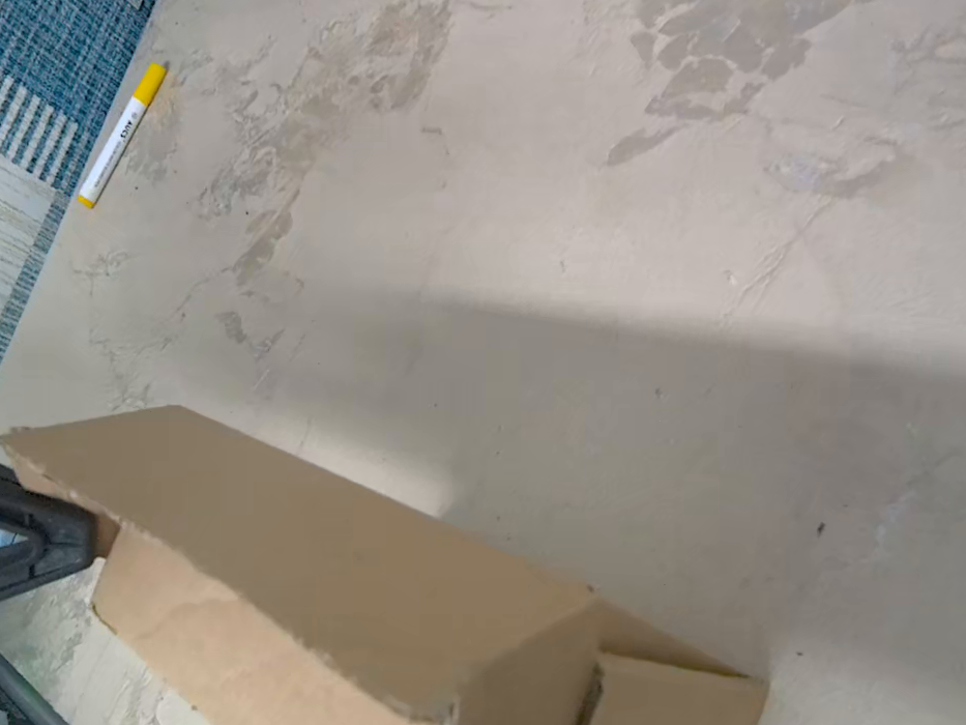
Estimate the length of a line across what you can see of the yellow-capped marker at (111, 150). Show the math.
Real span ≈ 14.1 cm
Opposite edges: (82, 204), (160, 64)
Apparent span = √((160 − 82)² + (204 − 64)²) = 160 px
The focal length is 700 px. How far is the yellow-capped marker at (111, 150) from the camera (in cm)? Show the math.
Distance from the camera = focal length × real span / apparent span = 700 × 14.1 / 160 = 61.7 cm
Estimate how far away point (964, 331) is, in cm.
24.1
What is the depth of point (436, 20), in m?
0.45
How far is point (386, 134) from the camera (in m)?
0.45
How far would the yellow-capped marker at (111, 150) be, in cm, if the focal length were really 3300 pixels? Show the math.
Distance from the camera = focal length × real span / apparent span = 3300 × 14.1 / 160 = 290.8 cm
